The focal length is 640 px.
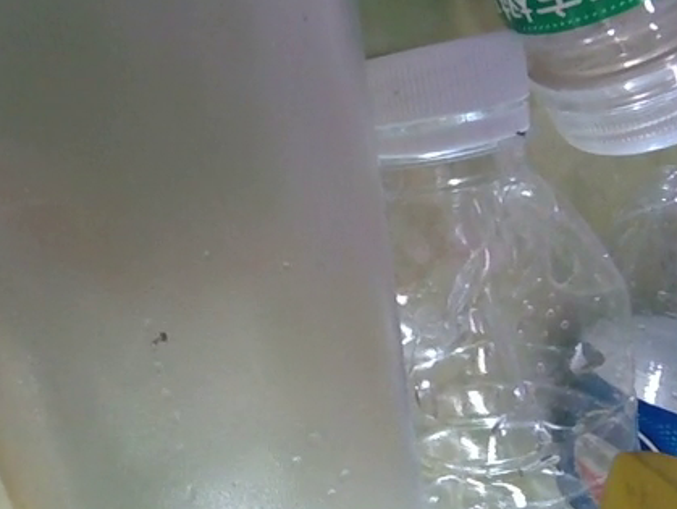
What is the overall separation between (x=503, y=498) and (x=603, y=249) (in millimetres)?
72

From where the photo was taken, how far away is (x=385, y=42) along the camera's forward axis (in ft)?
0.436

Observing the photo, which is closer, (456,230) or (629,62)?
(629,62)

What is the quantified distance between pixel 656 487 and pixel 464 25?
99mm

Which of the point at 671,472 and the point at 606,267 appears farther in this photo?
the point at 606,267

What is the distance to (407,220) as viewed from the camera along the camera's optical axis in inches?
5.79

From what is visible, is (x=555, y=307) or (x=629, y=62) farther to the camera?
(x=555, y=307)

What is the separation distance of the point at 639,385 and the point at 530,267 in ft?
0.121

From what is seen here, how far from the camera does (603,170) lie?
17.3 cm

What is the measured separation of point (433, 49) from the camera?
11.2 centimetres

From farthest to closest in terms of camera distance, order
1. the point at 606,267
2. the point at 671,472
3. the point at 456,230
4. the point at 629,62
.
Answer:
the point at 606,267 → the point at 456,230 → the point at 629,62 → the point at 671,472

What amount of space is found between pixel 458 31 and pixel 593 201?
0.064m

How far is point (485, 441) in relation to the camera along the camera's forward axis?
170mm

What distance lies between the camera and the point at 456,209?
0.153 meters

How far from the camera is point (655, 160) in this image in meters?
0.182

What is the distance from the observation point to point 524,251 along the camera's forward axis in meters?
0.167

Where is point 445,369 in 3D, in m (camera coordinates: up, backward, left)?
(-0.029, -0.163, -0.026)

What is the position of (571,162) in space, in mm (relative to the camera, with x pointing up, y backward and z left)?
(24, -167, -59)

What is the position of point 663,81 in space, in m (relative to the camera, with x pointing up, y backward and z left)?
(0.030, -0.113, -0.055)

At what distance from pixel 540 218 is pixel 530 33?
6.1 centimetres

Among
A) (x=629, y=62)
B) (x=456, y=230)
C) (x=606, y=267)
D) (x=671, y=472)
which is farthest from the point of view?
(x=606, y=267)

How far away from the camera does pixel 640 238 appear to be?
0.578 ft

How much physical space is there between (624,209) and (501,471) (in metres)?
0.079
